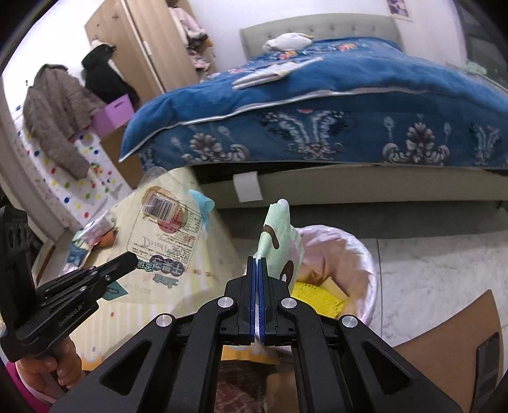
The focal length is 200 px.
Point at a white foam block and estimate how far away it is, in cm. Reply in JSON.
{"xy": [246, 182], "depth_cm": 62.1}
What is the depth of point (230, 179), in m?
0.640
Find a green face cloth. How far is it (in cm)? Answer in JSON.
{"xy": [277, 237], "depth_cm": 15.2}
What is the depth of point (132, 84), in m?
1.153
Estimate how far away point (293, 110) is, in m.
0.399
